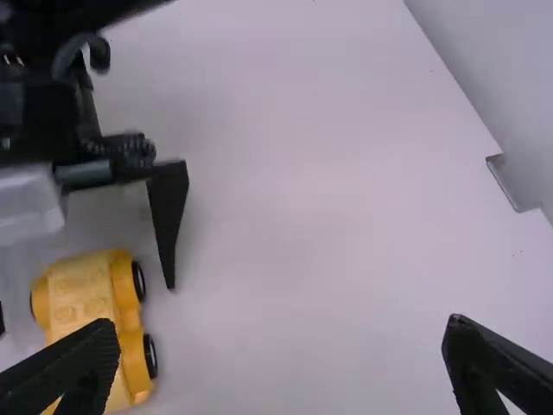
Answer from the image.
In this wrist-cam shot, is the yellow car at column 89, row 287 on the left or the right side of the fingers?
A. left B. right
A.
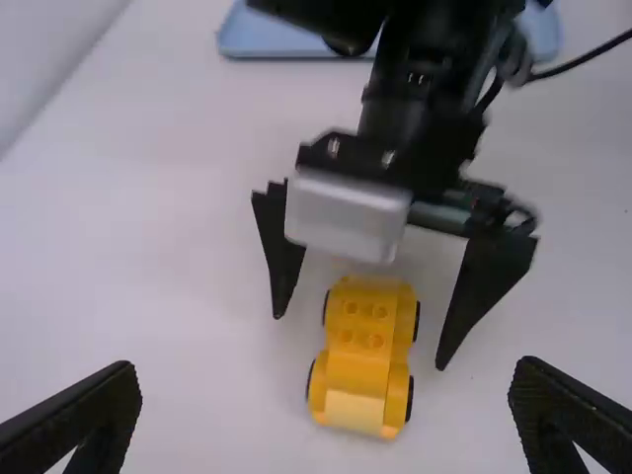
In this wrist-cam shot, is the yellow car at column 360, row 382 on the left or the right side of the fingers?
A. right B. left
A.
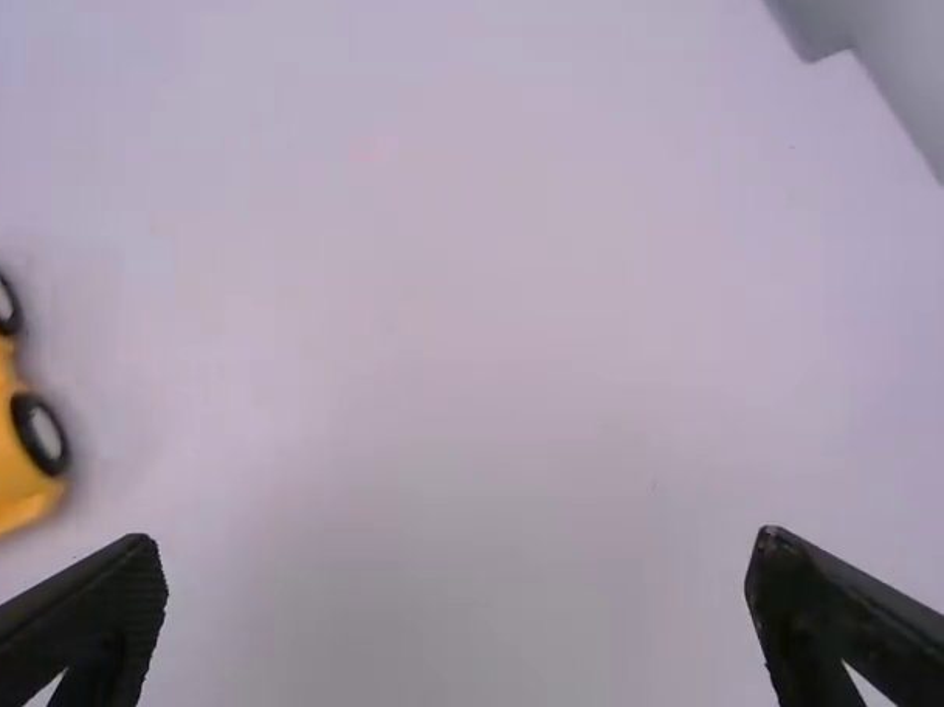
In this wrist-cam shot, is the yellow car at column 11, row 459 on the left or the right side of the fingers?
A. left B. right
A.
